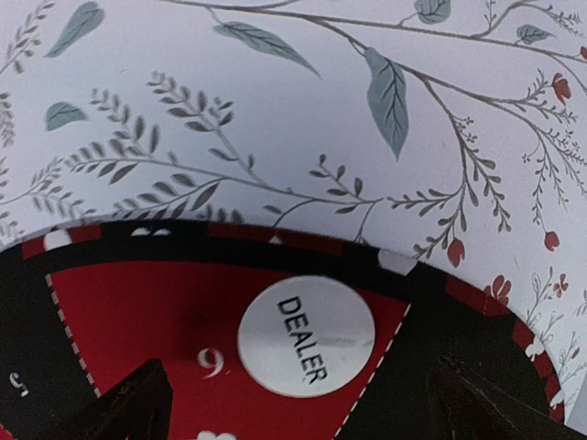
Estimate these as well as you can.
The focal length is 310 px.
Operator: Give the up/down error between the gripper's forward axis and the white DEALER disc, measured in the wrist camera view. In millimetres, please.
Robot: Up: 8 mm
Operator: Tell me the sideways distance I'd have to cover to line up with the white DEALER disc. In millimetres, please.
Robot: Right: 3 mm
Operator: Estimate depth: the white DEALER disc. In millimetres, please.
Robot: 103 mm
